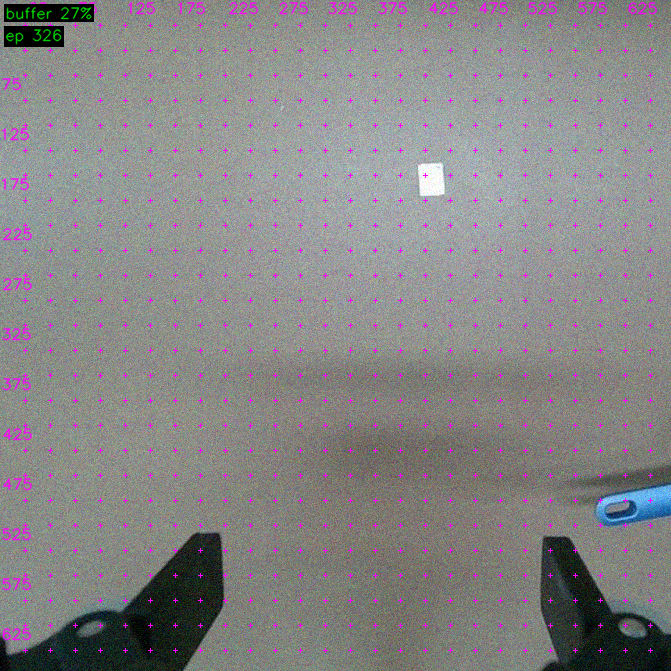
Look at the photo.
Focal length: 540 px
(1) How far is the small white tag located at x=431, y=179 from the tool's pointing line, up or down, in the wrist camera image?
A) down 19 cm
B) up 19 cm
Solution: B
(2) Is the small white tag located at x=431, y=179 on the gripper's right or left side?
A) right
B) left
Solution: A
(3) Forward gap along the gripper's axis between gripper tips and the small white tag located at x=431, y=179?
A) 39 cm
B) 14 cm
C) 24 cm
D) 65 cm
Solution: A
